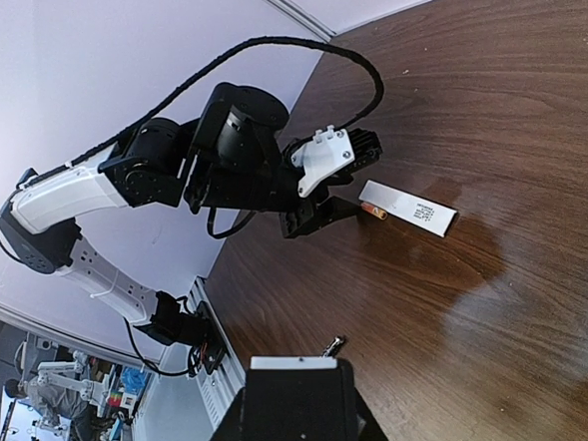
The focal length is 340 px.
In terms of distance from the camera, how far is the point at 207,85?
0.73m

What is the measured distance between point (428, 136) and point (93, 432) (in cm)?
379.6

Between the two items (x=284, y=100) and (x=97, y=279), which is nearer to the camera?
(x=97, y=279)

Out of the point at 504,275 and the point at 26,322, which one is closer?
the point at 504,275

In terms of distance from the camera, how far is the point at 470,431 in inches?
8.01

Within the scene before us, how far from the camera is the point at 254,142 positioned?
0.28 m

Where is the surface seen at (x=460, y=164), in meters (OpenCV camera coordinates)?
(0.174, -0.059, 0.322)

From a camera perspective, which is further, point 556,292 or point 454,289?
point 454,289

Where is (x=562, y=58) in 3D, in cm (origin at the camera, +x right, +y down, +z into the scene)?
(27.7, -16.7, 24.5)

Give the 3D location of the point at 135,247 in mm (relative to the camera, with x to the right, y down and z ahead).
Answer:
(-382, 66, 754)

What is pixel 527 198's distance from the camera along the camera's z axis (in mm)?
246

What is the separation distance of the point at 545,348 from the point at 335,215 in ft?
0.84

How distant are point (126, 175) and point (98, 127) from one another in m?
0.50

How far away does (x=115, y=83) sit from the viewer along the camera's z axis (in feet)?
2.12

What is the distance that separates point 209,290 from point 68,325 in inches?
15.66

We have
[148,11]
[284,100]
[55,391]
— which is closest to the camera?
[148,11]

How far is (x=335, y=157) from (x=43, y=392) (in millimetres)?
3644

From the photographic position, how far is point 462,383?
0.23m

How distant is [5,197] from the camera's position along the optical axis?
58.5cm

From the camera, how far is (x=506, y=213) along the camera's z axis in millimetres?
260

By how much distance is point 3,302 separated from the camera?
2.006ft

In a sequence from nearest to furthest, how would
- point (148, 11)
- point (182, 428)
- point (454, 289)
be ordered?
point (454, 289) → point (182, 428) → point (148, 11)

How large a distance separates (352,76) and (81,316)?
0.84 meters
